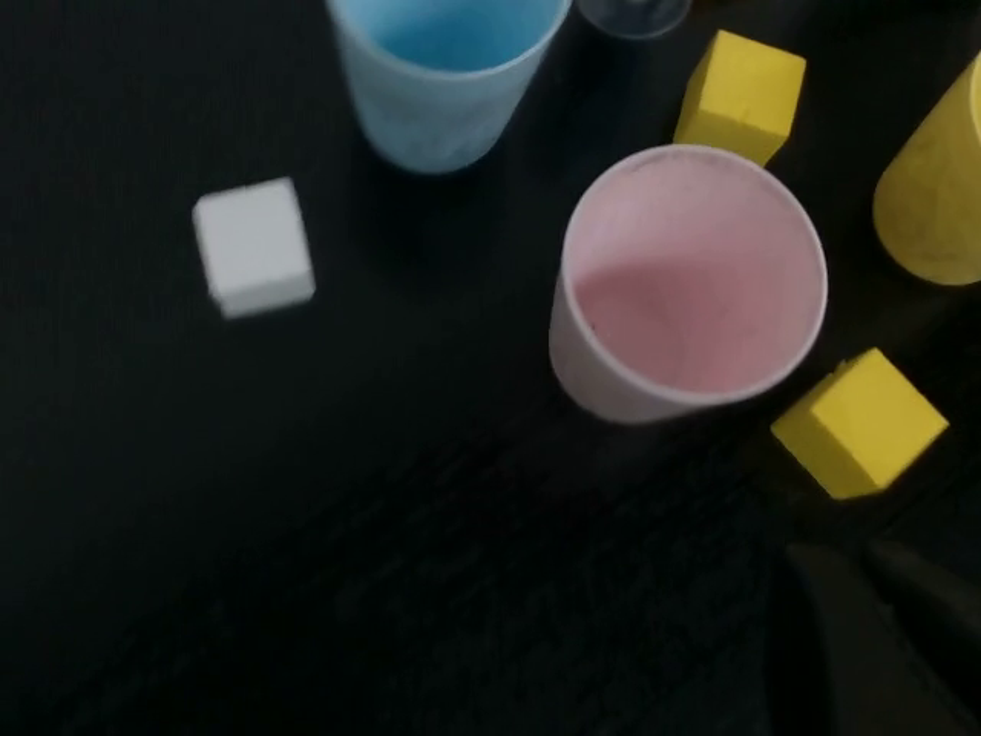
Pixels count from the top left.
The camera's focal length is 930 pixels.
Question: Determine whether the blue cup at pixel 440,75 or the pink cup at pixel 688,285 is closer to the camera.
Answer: The blue cup sits closer.

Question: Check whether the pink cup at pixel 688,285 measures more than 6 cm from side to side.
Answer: Yes.

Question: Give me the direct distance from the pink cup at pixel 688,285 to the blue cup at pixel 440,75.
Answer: That's roughly 0.133 m.

